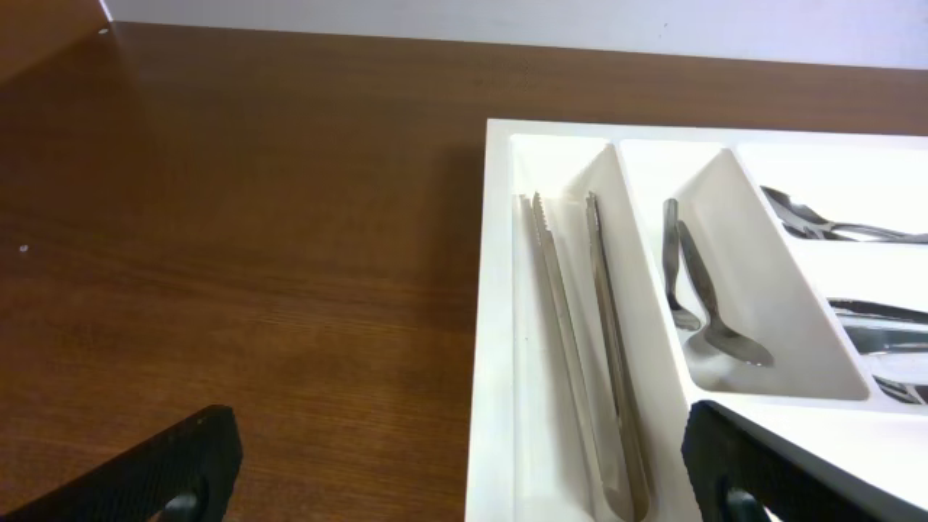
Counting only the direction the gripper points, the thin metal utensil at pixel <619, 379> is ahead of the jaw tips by 5.1 inches.
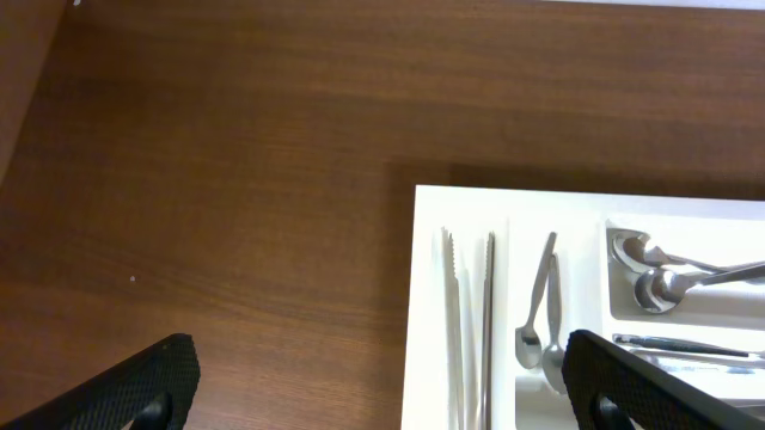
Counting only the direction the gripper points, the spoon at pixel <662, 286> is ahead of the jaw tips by 9.2 inches.
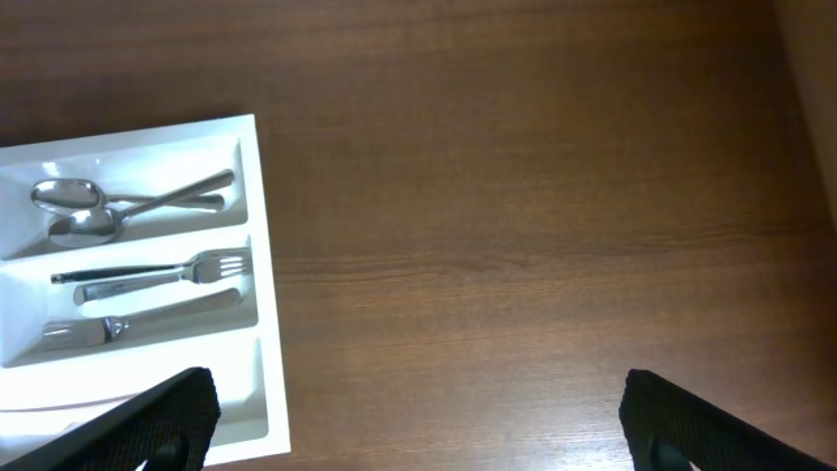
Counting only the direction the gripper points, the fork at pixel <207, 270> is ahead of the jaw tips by 12.7 inches.
